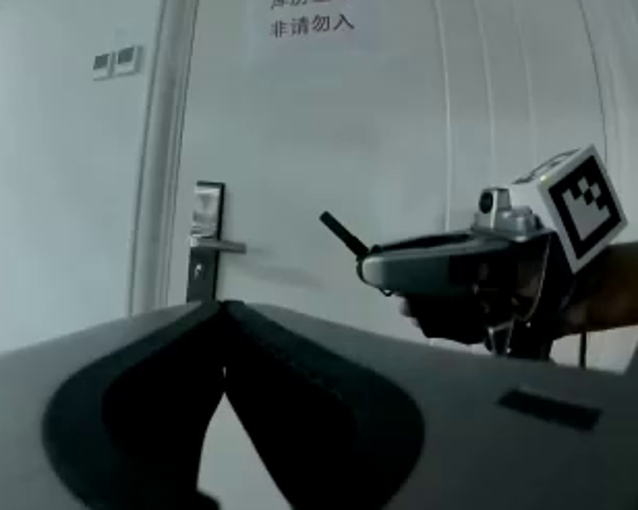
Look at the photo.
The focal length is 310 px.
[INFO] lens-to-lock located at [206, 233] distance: 66.1 cm.
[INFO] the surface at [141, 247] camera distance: 68.4 cm.
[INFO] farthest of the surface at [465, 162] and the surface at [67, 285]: The surface at [67, 285].
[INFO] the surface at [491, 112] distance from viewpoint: 53.1 cm.
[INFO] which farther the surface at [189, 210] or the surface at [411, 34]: The surface at [189, 210].
